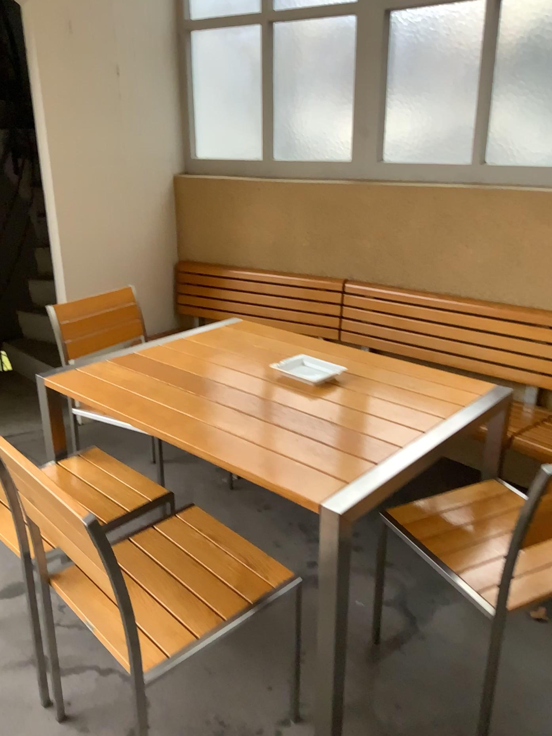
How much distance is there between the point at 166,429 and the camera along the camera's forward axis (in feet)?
5.41

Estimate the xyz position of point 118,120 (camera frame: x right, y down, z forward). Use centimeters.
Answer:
(-79, -124, 314)

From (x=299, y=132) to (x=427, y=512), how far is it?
2.16 meters

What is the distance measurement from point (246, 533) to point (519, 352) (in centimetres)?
132

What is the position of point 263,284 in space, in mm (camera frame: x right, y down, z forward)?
(-63, -443, 3332)

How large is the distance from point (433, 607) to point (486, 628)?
194mm

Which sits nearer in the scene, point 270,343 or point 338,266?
point 270,343

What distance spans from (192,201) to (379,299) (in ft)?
4.02

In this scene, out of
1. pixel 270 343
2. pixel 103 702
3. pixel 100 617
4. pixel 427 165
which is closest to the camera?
pixel 100 617

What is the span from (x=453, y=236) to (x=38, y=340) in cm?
276

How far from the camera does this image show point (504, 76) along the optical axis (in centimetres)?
257

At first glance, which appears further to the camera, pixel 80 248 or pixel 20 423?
pixel 20 423

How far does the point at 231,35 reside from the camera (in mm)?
3229

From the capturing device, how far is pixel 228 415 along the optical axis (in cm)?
171

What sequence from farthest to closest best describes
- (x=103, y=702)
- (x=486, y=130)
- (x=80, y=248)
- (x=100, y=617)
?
(x=80, y=248) → (x=486, y=130) → (x=103, y=702) → (x=100, y=617)

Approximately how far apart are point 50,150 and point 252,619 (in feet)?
7.28

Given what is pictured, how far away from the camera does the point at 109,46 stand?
9.86ft

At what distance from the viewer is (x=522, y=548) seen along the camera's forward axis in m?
1.62

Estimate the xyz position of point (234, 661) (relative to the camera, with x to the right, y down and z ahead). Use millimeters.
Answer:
(-121, 853, 1853)

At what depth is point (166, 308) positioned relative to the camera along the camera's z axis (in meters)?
3.69

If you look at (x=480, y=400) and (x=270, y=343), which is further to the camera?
(x=270, y=343)

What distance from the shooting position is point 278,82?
316 cm

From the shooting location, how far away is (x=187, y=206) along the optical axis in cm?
351
